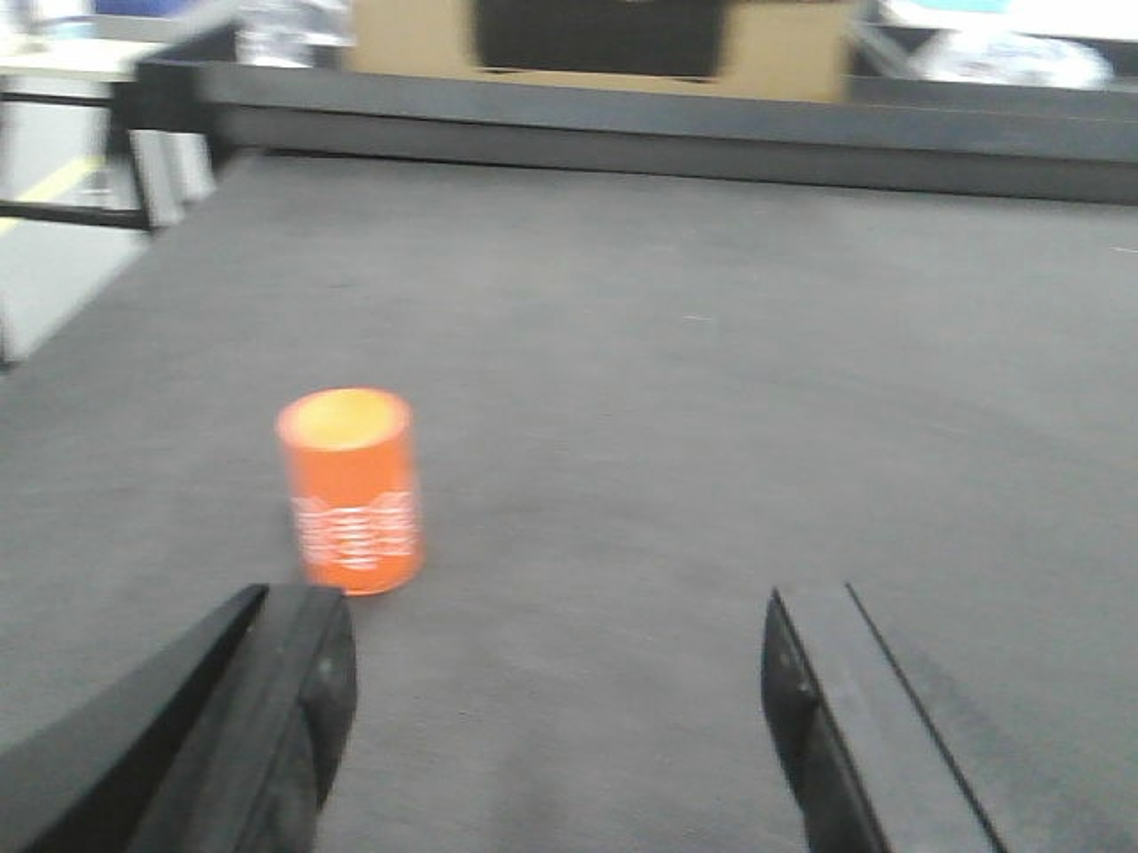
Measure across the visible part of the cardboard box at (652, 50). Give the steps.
Real span ~ 46.0 cm
Opposite edges: (354, 50), (847, 50)
Span in the image = 847 - 354 = 493 px
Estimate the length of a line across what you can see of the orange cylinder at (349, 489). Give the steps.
Real span ~ 8.9 cm
Opposite edges: (340, 390), (360, 593)
Span in the image = sqrt((360 - 340)**2 + (593 - 390)**2) = 204 px
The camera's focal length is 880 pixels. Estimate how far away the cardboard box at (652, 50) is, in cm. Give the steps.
Depth = focal length * real span / span in the image = 880 * 46.0 / 493 = 82.1 cm
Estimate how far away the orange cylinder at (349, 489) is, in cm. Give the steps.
Depth = focal length * real span / span in the image = 880 * 8.9 / 204 = 38.4 cm
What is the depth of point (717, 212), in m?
0.78
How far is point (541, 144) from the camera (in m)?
0.83
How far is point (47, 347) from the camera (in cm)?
55.3
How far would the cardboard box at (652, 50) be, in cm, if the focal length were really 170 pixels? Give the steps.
Depth = focal length * real span / span in the image = 170 * 46.0 / 493 = 15.9 cm
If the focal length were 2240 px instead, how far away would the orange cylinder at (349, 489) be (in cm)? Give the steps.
Depth = focal length * real span / span in the image = 2240 * 8.9 / 204 = 97.7 cm
